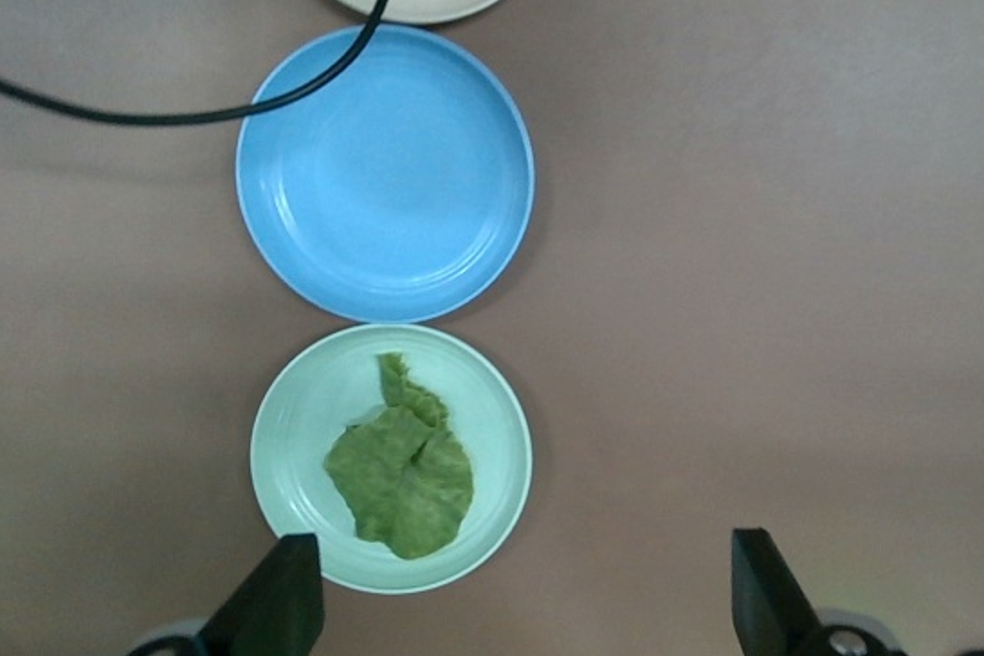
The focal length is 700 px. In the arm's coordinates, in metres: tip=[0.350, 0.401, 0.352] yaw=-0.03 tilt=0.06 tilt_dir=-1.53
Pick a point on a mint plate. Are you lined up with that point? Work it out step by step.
Mint plate: at (494, 480)
Where the gripper would land: (552, 286)
Error right in the picture ≈ -0.045 m
Error up in the picture ≈ -0.140 m
Picture right, in the arm's axes = (cos(yaw), sin(yaw)) = (cos(-0.03), sin(-0.03)) = (1.000, -0.030)
Picture up, in the arm's axes = (-sin(yaw), cos(yaw)) = (0.030, 1.000)
Move = error right × picture right + error up × picture up = -0.045 × (1.000, -0.030) + (-0.140) × (0.030, 1.000) = (-0.049, -0.139) m
Target = tip + move = (0.350, 0.401) + (-0.049, -0.139) = (0.301, 0.262) m
Distance to move = √((-0.049)² + (-0.139)²) = 0.147 m
Lined up (within 0.02 m)? 0.147 ≥ 0.02, so no
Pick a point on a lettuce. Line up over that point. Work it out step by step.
Lettuce: at (402, 473)
Where the gripper would land: (552, 286)
Error right in the picture ≈ -0.109 m
Error up in the picture ≈ -0.128 m
Picture right, in the arm's axes = (cos(yaw), sin(yaw)) = (cos(-0.03), sin(-0.03)) = (1.000, -0.030)
Picture up, in the arm's axes = (-sin(yaw), cos(yaw)) = (0.030, 1.000)
Move = error right × picture right + error up × picture up = -0.109 × (1.000, -0.030) + (-0.128) × (0.030, 1.000) = (-0.113, -0.125) m
Target = tip + move = (0.350, 0.401) + (-0.113, -0.125) = (0.237, 0.276) m
Distance to move = √((-0.113)² + (-0.125)²) = 0.169 m
Lined up before moving (within 0.02 m)? 0.169 ≥ 0.02, so no
